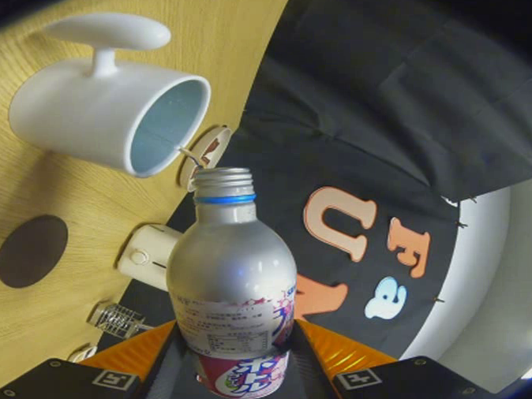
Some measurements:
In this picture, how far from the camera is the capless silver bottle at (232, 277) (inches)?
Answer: 3.9 in, roughly.
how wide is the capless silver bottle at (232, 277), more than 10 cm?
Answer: Nope.
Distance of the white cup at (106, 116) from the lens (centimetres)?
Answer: Close to 8.6 cm.
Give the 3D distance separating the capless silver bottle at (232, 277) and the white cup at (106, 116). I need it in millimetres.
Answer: That's roughly 92 mm.
